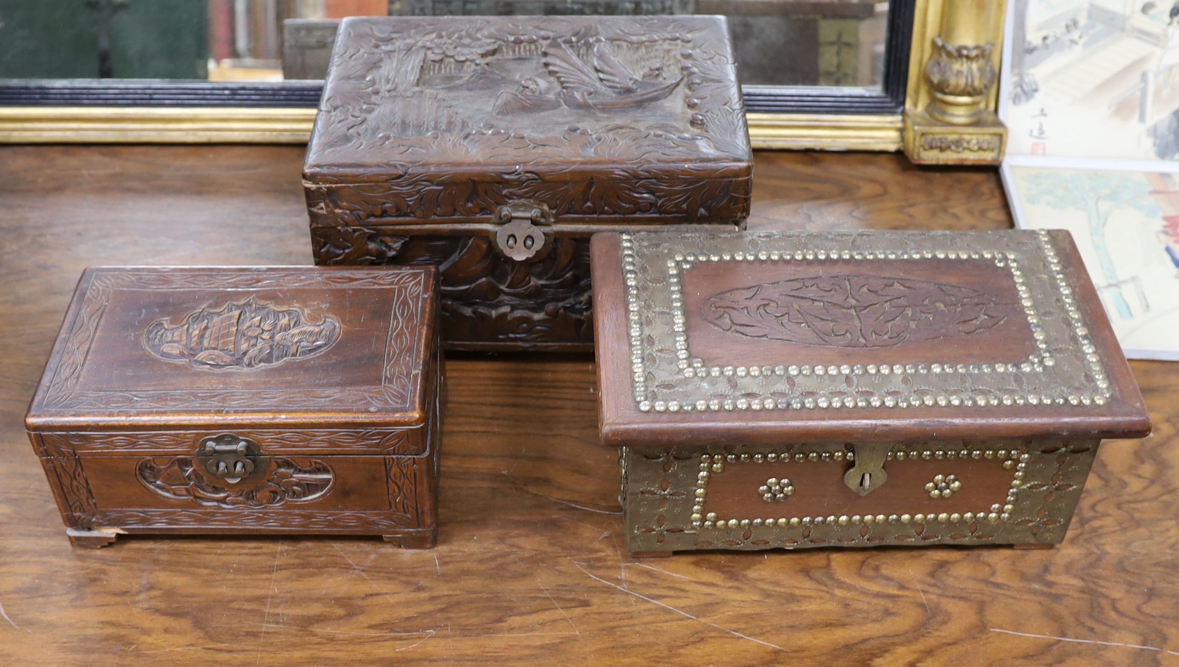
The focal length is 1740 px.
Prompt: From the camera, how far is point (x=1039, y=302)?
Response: 116 cm.

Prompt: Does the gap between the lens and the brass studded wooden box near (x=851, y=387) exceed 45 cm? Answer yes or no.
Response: Yes.

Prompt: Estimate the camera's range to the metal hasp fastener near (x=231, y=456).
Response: 111 cm.

